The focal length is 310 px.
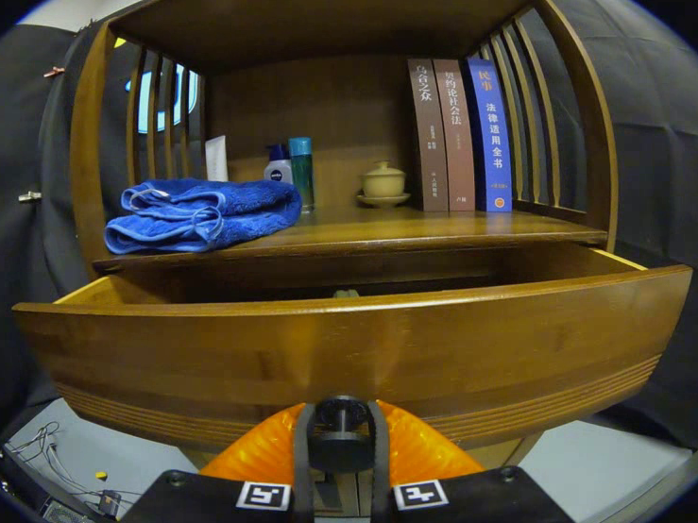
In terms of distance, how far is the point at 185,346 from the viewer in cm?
13.7

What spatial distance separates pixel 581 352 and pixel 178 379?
0.233 m

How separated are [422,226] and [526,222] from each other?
12.1cm

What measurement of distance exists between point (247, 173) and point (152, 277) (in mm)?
313

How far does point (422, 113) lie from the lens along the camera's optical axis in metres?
0.362

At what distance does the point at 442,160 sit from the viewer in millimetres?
381

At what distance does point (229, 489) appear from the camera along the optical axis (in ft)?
0.186

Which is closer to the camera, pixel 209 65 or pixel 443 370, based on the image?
pixel 443 370

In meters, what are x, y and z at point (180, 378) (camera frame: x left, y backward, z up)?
(0.093, -0.141, -0.073)

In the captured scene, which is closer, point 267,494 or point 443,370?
point 267,494

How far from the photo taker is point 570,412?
0.455 feet

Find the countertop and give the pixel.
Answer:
[451,228]

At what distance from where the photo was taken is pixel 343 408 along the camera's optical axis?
0.422ft

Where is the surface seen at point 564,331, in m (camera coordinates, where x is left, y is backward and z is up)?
(-0.117, -0.134, -0.042)

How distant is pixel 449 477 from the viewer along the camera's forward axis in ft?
0.228

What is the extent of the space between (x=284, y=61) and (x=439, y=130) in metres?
0.369

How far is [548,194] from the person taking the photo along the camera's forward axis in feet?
1.061

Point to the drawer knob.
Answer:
(342,423)

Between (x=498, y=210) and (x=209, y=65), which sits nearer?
(x=498, y=210)
